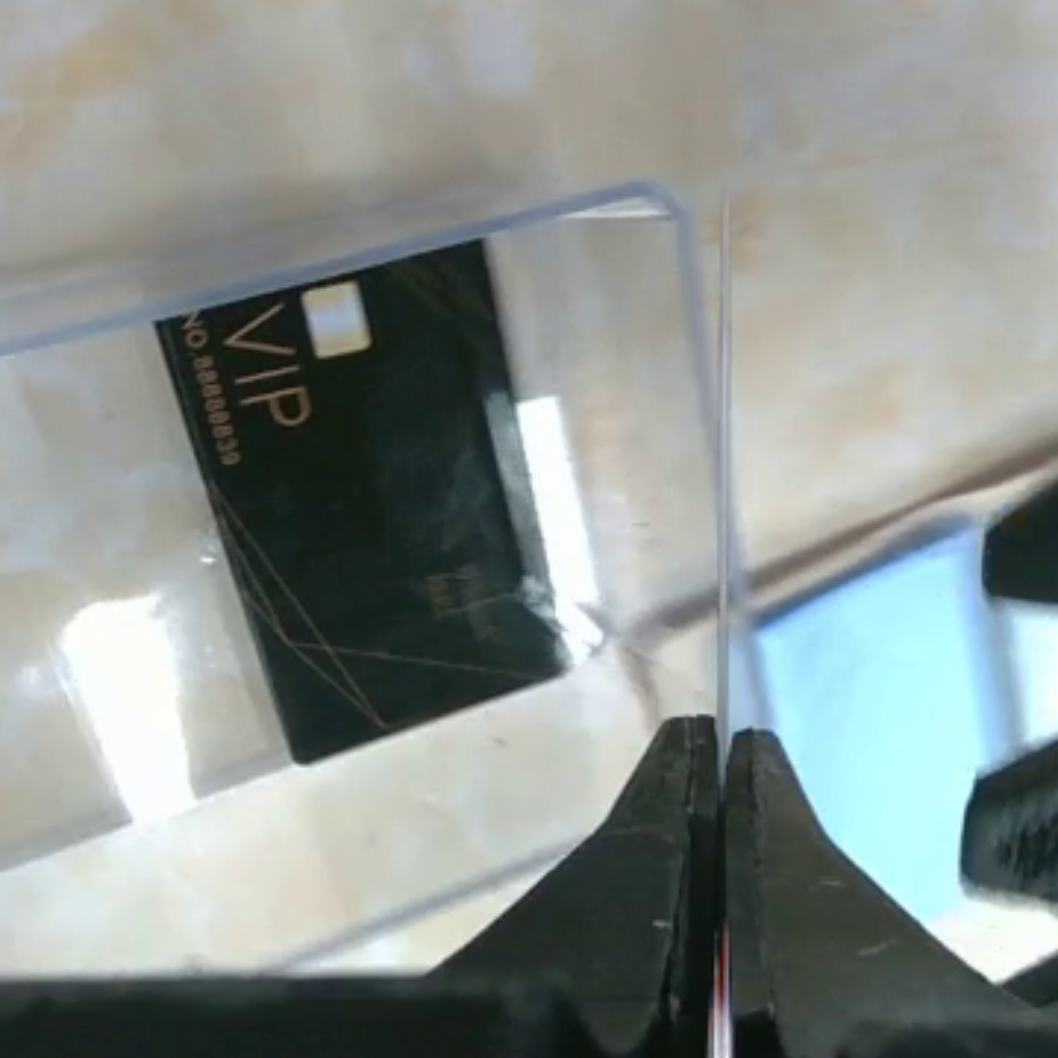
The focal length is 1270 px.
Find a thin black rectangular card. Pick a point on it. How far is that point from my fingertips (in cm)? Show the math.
Where the fingertips would meet: at (717, 762), depth: about 14.9 cm
Thin black rectangular card: at (345, 389), depth: about 21.9 cm
Ahead = object depth - fingertip depth = 21.9 - 14.9 = 7.0 cm
Right of the fingertips: about -6.4 cm
Down from the fingertips: about -5.5 cm
Distance = sqrt(ahead^2 + right^2 + down^2) = sqrt(7.0^2 + (-6.4)^2 + (-5.5)^2) = 11.0 cm
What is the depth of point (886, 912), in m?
0.089
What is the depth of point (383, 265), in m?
0.217
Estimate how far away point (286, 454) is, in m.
0.217
